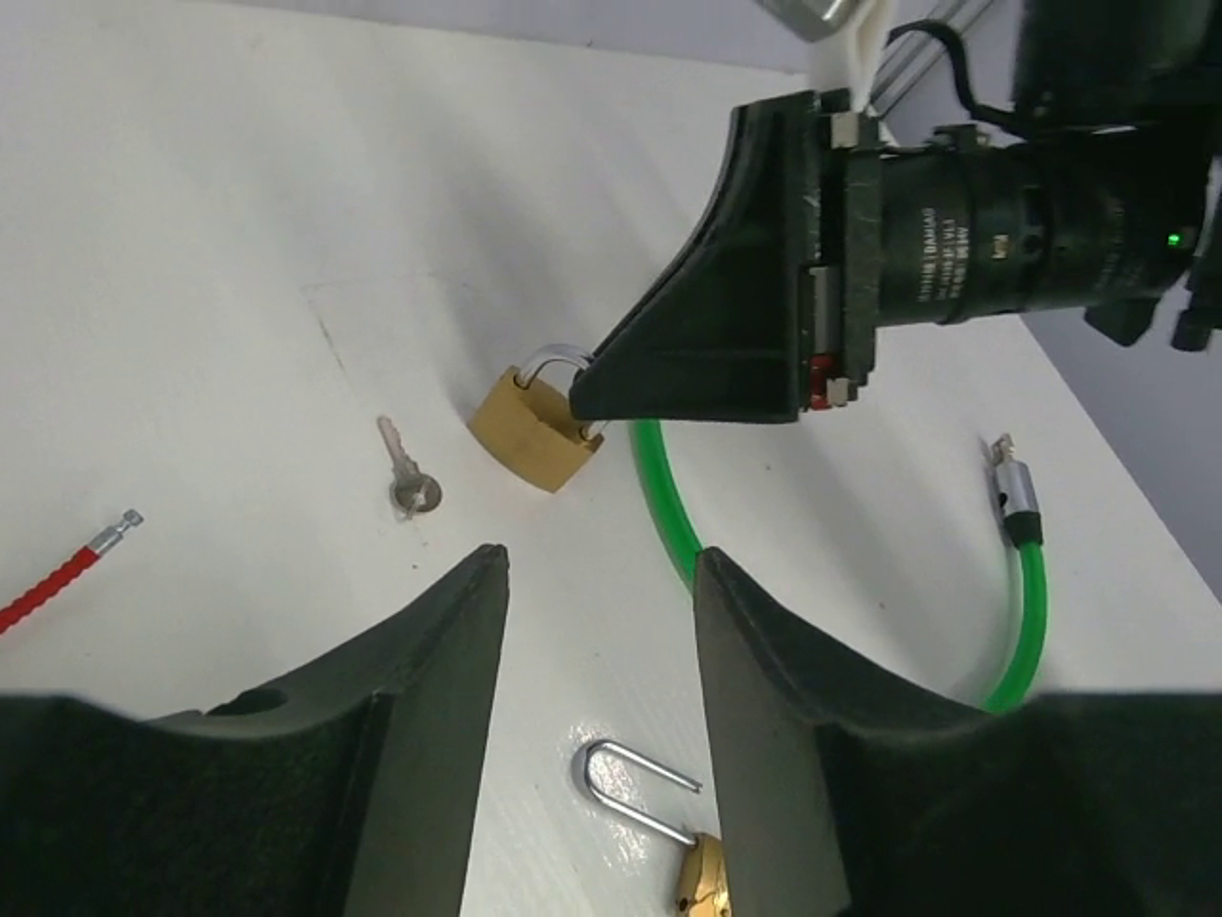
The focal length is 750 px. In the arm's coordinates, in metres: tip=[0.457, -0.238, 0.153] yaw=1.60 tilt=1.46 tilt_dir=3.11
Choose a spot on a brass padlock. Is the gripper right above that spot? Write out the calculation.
Brass padlock: at (524, 425)
Going straight down, the gripper lands at: (403, 718)
Gap right in the image ≈ 0.024 m
Gap up in the image ≈ 0.112 m
Image right, in the arm's axes = (cos(yaw), sin(yaw)) = (cos(1.60), sin(1.60)) = (-0.029, 1.000)
Image up, in the arm's axes = (-sin(yaw), cos(yaw)) = (-1.000, -0.029)
Move = gap right * image right + gap up * image up = 0.024 * (-0.029, 1.000) + 0.112 * (-1.000, -0.029) = (-0.113, 0.021) m
New position = tip + move = (0.457, -0.238) + (-0.113, 0.021) = (0.344, -0.217) m
Distance to move = sqrt((-0.113)^2 + 0.021^2) = 0.115 m
Lined up (within 0.02 m)? 0.115 >= 0.02, so no
